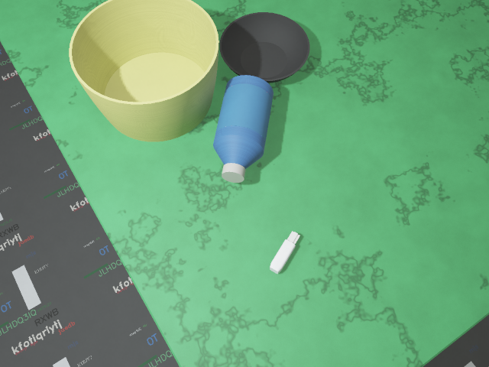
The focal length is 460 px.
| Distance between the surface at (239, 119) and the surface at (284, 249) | 17.7cm |
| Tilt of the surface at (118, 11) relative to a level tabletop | 85° |
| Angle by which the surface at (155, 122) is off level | 83° |
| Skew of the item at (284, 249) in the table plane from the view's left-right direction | 58° |
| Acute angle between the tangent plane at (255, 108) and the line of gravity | 63° |
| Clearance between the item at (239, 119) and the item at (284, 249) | 9.1cm |
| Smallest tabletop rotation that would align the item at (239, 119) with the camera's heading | 9° |
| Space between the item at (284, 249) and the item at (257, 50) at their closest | 22.5cm |
